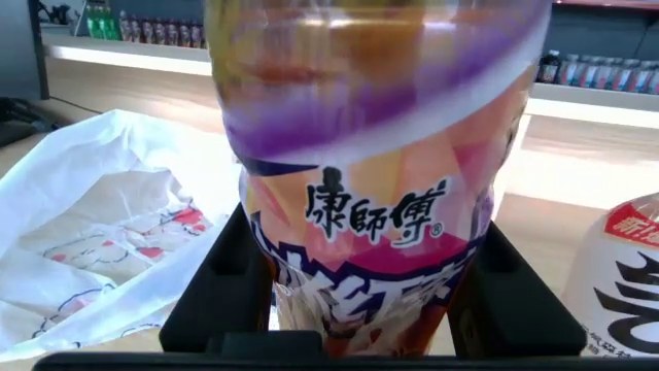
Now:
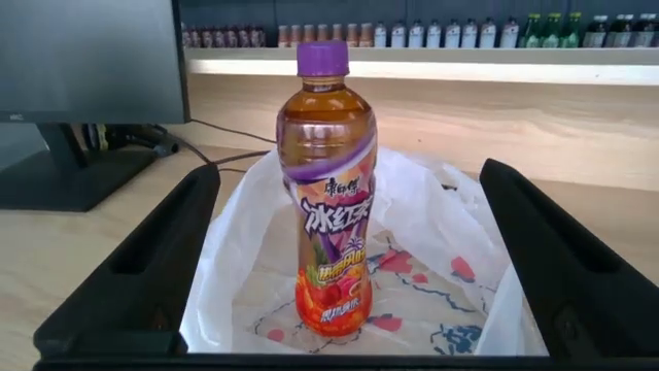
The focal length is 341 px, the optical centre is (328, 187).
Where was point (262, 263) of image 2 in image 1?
[74, 212]
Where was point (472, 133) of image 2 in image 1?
hidden
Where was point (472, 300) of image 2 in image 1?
hidden
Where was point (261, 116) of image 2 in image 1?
[135, 102]
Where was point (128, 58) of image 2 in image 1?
out of view
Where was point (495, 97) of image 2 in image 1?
hidden
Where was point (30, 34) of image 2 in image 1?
out of view
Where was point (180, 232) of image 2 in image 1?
on the gripper
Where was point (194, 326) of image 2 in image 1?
out of view
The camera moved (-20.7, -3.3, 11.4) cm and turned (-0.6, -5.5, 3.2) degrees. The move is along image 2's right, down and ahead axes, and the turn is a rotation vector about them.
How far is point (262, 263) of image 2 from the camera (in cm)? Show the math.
In image 1: (74, 212)
Lens distortion: small
Corrected for the turn = (74, 212) rotated by (0.6, 5.5, -3.2) degrees = (123, 219)
Disparity in x = 123 - 262 = -139 px
Pixels from centre = 123 - 328 = -205 px
Depth = (focal length * move right - pixels from centre * move ahead) / disparity = (341 * (-20.7) - (-205) * 11.4) / (-139) = (-7058.7 - (-2337)) / (-139) = -4721.7 / (-139) = 34.0 cm
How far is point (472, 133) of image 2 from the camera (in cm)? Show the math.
In image 1: hidden, so can't triangulate
Estimated depth ~ 49.2 cm
